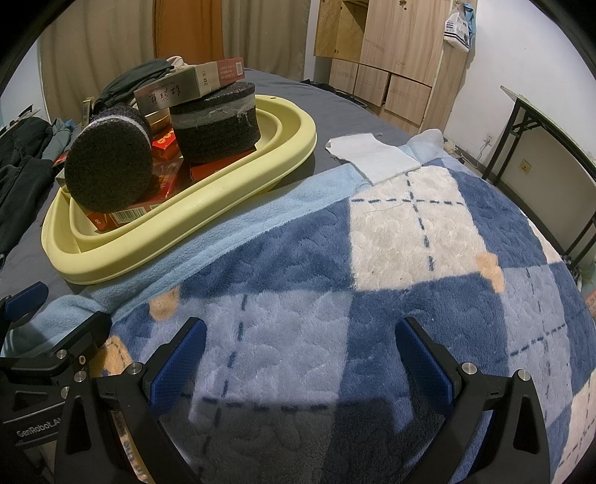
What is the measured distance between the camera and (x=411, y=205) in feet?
0.51

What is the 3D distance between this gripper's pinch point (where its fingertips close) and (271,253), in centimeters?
4.3

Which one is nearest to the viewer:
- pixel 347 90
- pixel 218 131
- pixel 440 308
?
pixel 440 308

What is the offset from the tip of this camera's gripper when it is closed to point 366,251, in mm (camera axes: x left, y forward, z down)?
(-38, 3, -41)

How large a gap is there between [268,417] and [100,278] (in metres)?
0.13

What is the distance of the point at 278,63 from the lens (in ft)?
5.02

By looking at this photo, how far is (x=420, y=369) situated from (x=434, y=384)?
1.2 centimetres

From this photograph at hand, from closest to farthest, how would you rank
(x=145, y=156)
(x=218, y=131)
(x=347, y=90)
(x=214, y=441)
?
(x=214, y=441), (x=145, y=156), (x=218, y=131), (x=347, y=90)

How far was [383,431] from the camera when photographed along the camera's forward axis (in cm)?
7.5

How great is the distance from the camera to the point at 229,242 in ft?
0.45

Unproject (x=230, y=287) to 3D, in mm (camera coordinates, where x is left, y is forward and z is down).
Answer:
(37, 119, 15)

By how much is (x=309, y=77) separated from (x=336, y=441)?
2.60 metres

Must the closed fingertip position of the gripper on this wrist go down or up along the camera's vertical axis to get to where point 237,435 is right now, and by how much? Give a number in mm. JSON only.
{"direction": "down", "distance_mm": 38}

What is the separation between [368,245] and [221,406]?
0.12 m

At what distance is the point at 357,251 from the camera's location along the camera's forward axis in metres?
0.13

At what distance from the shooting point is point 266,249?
0.13 meters

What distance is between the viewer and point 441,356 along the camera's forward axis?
6.8 cm

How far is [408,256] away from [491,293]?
0.211 ft

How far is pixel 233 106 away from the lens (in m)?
0.16

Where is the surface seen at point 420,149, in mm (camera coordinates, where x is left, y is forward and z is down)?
(-134, 214, -121)

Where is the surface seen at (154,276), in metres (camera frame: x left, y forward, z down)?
(0.088, 0.121, 0.011)

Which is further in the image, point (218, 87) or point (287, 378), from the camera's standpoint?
point (218, 87)

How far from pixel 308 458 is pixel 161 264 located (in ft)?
0.43

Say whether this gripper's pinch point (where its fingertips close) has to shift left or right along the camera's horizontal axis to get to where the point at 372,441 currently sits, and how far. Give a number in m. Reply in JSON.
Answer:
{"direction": "right", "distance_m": 0.030}

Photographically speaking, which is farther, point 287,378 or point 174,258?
point 174,258

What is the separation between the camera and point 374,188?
16.7cm

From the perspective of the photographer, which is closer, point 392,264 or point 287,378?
point 287,378
